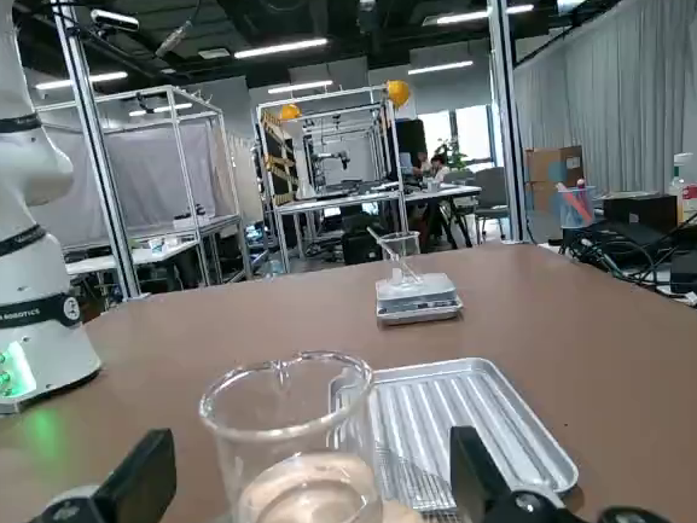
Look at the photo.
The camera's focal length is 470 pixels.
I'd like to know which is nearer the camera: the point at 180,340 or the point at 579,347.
point at 579,347

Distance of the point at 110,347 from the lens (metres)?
0.909

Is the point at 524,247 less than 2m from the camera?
yes

